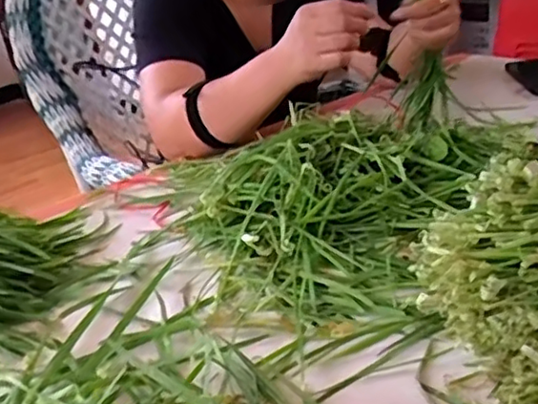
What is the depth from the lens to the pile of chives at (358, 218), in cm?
64.5
